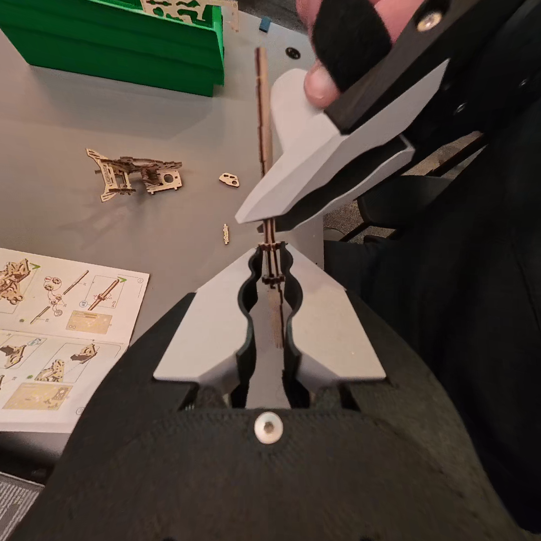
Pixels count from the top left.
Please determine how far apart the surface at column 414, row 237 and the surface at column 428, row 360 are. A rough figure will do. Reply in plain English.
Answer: Straight-line distance, the surface at column 414, row 237 to the surface at column 428, row 360: 0.14m.
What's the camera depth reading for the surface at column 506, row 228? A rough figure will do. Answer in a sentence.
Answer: The depth of the surface at column 506, row 228 is 0.19m.
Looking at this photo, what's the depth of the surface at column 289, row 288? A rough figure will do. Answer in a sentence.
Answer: The estimated depth of the surface at column 289, row 288 from the camera is 0.10m.
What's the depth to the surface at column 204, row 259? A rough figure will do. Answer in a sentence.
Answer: The depth of the surface at column 204, row 259 is 0.32m.
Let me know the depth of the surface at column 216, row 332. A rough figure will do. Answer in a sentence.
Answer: The picture puts the surface at column 216, row 332 at a depth of 0.08m.
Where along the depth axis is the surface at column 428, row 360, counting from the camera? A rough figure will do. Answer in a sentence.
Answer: The depth of the surface at column 428, row 360 is 0.23m.
